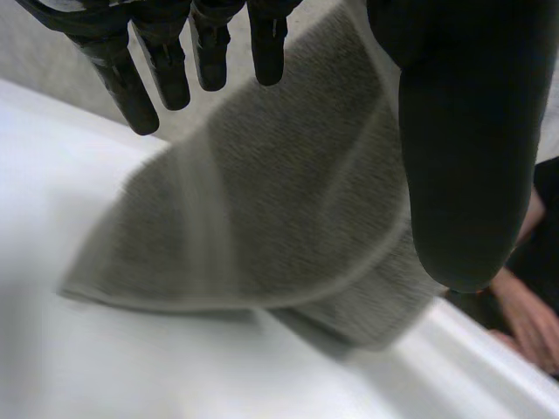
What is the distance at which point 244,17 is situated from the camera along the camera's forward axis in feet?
2.32

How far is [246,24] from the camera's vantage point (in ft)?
2.35

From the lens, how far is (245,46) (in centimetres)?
73.6

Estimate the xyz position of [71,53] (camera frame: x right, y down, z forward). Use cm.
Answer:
(-35.7, -27.2, 58.0)

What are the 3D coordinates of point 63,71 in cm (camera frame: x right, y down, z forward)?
(-37.4, -24.4, 58.6)

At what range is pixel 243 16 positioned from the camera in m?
0.70

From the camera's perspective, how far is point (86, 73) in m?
0.60

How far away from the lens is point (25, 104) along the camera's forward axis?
1.680ft

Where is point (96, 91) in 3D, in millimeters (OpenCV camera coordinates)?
(-339, -224, 627)

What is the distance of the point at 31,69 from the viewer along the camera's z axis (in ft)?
1.84

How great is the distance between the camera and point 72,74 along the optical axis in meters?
0.59

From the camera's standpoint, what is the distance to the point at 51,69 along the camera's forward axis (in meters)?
0.58
